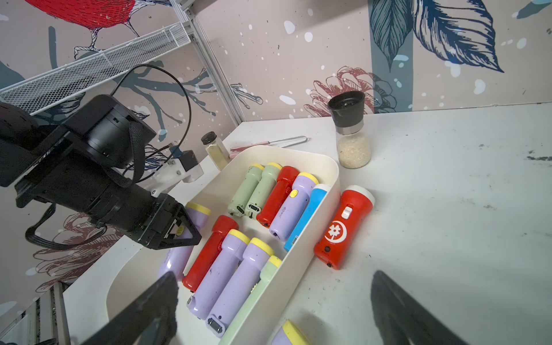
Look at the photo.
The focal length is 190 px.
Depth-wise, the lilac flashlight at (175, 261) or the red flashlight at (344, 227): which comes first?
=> The red flashlight
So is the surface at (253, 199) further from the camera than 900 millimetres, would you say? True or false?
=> False
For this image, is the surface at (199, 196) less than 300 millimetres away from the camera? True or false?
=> False
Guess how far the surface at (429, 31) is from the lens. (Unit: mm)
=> 392 millimetres
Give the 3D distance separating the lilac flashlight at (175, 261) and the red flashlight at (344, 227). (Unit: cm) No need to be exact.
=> 28 centimetres
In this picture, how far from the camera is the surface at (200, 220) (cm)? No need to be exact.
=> 35 centimetres
